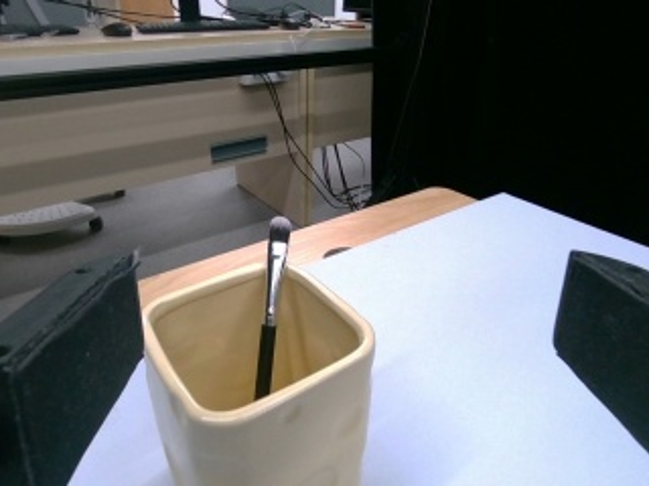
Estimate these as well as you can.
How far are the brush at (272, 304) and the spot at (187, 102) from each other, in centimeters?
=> My estimate is 127.0 centimeters.
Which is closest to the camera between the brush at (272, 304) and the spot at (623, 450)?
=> That's the brush at (272, 304).
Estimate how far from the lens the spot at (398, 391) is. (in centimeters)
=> Its depth is about 29.0 centimeters.
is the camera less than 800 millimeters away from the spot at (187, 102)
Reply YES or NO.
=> NO
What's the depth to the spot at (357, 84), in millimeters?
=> 1665 millimeters or so.
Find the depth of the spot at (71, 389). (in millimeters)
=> Close to 66 millimeters.
